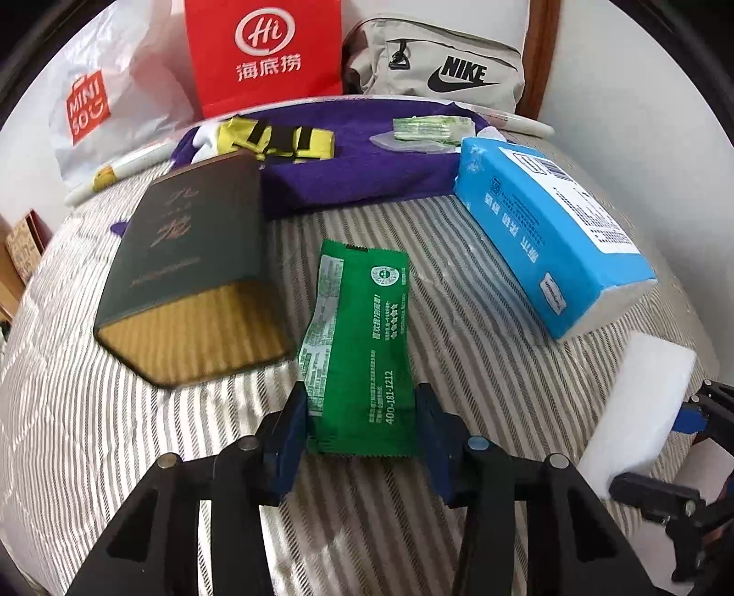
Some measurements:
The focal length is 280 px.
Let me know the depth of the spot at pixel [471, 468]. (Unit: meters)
It's roughly 0.069 meters from the lens.

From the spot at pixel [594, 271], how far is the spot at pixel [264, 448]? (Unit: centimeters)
It's about 15.5 centimeters.

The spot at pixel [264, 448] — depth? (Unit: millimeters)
75 millimeters from the camera.

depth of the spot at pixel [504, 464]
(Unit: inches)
I'd say 2.5 inches.

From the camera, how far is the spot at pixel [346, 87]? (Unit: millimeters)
359 millimeters from the camera.

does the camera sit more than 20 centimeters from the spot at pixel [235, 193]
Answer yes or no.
No.

